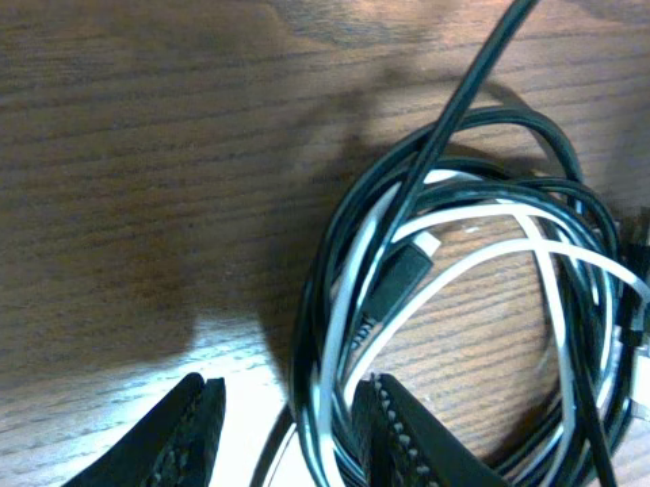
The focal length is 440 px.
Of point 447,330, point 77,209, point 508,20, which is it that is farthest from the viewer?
point 447,330

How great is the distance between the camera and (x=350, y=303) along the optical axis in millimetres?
103

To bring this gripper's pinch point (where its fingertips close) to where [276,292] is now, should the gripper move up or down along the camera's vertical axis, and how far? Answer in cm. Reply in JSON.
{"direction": "up", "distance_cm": 2.1}

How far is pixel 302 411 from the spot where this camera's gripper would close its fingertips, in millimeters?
14

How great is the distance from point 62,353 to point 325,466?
0.07 m

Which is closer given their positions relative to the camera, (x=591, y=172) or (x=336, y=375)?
(x=336, y=375)

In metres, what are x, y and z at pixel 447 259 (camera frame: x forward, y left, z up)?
(0.131, -0.035, -0.005)

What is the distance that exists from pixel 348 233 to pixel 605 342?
95 mm

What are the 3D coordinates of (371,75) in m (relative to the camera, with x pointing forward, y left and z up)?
(0.113, -0.012, 0.043)

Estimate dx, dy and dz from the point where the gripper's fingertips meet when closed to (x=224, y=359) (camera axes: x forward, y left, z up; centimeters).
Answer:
(1.5, 1.7, 0.4)

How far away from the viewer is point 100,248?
0.10 meters

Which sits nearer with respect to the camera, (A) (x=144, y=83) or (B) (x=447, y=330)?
(A) (x=144, y=83)

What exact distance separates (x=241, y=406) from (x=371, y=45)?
0.10 meters

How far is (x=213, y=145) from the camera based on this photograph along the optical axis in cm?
10.1

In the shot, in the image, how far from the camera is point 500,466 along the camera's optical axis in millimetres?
148

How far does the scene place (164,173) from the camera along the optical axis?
0.320 feet

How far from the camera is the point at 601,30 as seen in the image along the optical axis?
13.9 centimetres

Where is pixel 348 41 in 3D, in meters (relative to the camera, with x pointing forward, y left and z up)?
(0.109, -0.006, 0.050)

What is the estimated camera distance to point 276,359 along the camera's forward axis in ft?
0.38

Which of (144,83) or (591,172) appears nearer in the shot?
(144,83)

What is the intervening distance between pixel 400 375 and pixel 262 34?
9.9 cm

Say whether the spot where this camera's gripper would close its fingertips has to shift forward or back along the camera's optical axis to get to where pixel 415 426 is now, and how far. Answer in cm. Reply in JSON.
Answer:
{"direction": "back", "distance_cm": 2.9}

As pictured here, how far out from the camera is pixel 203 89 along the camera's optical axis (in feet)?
0.32

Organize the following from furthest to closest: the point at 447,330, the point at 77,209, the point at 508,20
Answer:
the point at 447,330
the point at 508,20
the point at 77,209

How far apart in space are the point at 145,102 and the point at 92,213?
27 mm

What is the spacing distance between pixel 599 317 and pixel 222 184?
12.1 cm

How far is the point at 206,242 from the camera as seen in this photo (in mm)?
103
